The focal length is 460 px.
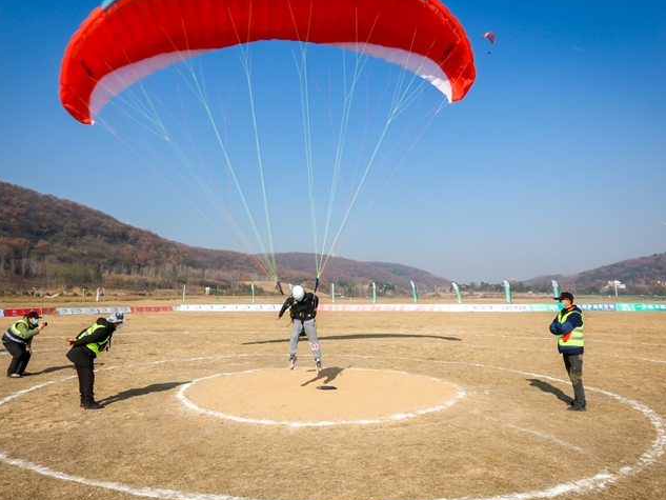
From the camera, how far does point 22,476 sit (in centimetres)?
501

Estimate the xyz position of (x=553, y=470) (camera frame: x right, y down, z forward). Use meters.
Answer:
(2.52, 2.52, 5.34)

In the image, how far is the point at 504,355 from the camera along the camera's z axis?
49.2 ft

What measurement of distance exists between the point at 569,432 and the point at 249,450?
183 inches

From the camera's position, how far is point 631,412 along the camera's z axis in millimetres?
8062

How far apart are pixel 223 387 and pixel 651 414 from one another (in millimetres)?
7832

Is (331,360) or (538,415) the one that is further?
(331,360)

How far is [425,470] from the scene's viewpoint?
5.27 meters

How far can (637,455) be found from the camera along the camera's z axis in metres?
5.91

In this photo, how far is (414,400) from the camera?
27.8ft

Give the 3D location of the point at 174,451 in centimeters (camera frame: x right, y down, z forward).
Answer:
(-207, 262, 589)

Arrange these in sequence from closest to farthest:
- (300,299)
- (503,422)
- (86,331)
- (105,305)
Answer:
(503,422), (86,331), (300,299), (105,305)

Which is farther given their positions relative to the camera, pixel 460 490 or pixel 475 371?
pixel 475 371

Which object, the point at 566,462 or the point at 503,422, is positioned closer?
the point at 566,462

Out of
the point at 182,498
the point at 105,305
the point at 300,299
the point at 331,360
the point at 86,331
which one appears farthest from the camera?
the point at 105,305

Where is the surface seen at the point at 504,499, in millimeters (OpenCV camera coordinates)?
(1669, 2437, 4531)

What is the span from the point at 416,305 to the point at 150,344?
79.2 feet

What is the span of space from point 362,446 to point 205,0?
11.9 metres

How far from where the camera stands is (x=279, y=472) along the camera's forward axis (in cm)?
518

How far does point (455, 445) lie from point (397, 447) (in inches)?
30.7

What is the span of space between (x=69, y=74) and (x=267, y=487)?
13.4 m

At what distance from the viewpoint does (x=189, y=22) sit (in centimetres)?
1293

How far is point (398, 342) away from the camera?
1827cm
